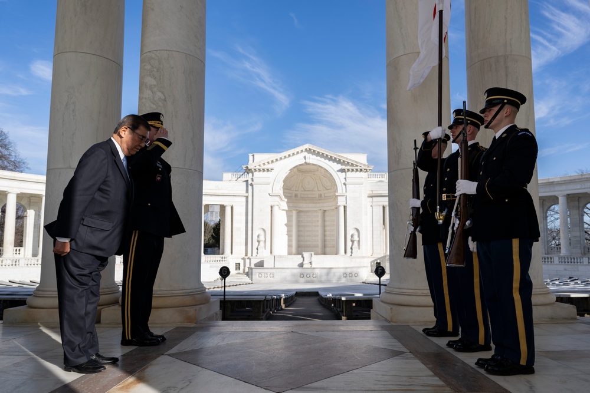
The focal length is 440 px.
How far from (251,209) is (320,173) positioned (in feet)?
33.7

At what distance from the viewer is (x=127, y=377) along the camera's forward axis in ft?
15.7

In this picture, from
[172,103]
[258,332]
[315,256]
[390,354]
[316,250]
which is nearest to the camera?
[390,354]

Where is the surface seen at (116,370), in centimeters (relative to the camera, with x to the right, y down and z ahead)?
(-207, 202, 511)

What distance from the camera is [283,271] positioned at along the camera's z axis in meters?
44.8

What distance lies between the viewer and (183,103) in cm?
935

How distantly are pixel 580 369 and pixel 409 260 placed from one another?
4.24 metres

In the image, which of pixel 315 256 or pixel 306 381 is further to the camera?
pixel 315 256

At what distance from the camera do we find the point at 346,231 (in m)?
55.9

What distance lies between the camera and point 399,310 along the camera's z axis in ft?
28.1

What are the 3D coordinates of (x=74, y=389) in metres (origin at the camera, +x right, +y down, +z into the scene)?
(-2.22, 1.94, 4.41)

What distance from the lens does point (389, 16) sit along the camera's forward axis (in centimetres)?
989

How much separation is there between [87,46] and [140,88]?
159 cm

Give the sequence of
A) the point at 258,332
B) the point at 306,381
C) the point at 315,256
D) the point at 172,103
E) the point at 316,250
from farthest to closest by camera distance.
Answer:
1. the point at 316,250
2. the point at 315,256
3. the point at 172,103
4. the point at 258,332
5. the point at 306,381

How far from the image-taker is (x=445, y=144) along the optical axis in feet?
23.2

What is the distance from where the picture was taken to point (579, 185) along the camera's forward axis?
4475 centimetres

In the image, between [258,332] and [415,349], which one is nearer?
[415,349]

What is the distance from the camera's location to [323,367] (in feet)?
16.9

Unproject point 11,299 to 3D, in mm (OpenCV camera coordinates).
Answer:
(-9870, 3574, 15289)

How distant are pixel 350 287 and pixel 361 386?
28851 mm

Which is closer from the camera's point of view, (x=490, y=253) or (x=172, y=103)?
(x=490, y=253)

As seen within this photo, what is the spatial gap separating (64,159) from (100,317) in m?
3.36

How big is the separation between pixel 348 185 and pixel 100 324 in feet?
159
